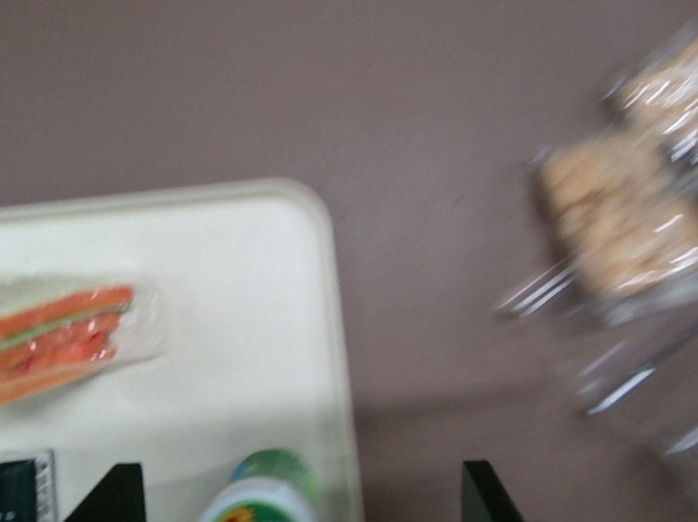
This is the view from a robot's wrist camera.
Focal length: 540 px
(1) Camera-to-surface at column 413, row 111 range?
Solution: It's about 13.8 inches away.
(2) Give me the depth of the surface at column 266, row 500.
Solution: 9.6 inches, roughly.
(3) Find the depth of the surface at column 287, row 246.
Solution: 13.3 inches.
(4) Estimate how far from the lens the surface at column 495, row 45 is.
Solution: The camera is 14.0 inches from the surface at column 495, row 45.
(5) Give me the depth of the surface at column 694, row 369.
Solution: That's 13.3 inches.
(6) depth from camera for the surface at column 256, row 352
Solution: The surface at column 256, row 352 sits about 13.1 inches away.
